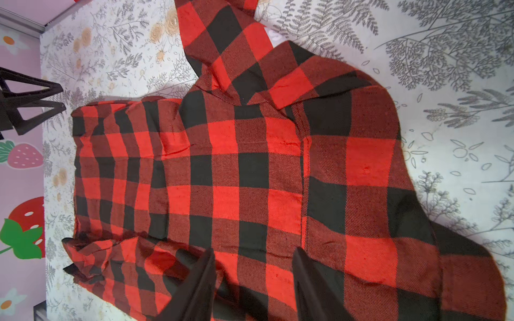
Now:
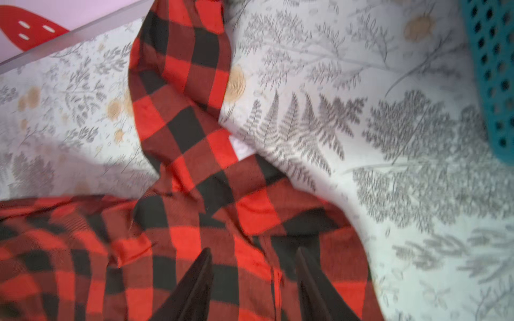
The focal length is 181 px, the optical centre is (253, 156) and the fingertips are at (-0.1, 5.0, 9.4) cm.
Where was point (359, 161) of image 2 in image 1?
[393, 33]
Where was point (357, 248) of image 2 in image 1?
[388, 105]
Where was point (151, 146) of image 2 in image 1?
[193, 51]
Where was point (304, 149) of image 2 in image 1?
[337, 33]
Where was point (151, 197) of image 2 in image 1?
[195, 92]
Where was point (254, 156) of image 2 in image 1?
[287, 42]
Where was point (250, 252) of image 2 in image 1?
[281, 132]
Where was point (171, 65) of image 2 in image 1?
out of view
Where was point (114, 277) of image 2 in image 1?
[159, 171]
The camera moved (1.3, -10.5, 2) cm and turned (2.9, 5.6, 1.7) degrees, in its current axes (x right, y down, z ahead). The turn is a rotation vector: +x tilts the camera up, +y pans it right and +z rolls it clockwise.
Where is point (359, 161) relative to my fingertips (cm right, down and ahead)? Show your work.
Match in image 1: (393, 33)
Lens distortion: small
With the camera's turn undone = (393, 33) rotated by (-2.9, -5.6, -1.7) degrees = (360, 50)
Shift in y = 50 - 161 = -111 px
Pixels from centre = 50 - 156 = -106 px
Depth = (focal length * move down - pixels from centre * move ahead) / shift = (181 * (-10.5) - (-106) * 2) / (-111) = (-1900.5 - (-212)) / (-111) = -1688.5 / (-111) = 15.2 cm
Right of the camera = (x - centre x) * depth / focal length = (359 - 253) * 15.2 / 181 = 8.9 cm
Down from the camera = (y - centre y) * depth / focal length = (161 - 156) * 15.2 / 181 = 0.4 cm
From the fingertips = (right, down, depth) - fingertips = (8.9, 0.4, 15.2) - (-0.1, 5.0, 9.4) = (9.0, -4.6, 5.8) cm
Between the fingers? no
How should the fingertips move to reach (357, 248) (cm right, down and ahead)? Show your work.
Match in image 1: (388, 105)
Lens distortion: small
With the camera's turn undone = (388, 105) rotated by (-2.9, -5.6, -1.7) degrees = (360, 114)
Shift in y = 114 - 248 = -134 px
Pixels from centre = 114 - 156 = -42 px
Depth = (focal length * move down - pixels from centre * move ahead) / shift = (181 * (-10.5) - (-42) * 2) / (-134) = (-1900.5 - (-84)) / (-134) = -1816.5 / (-134) = 13.6 cm
Right of the camera ~ 7.9 cm
Down from the camera ~ 6.6 cm
From the fingertips = (right, down, depth) - fingertips = (7.9, 6.6, 13.6) - (-0.1, 5.0, 9.4) = (8.0, 1.6, 4.2) cm
Between the fingers? no
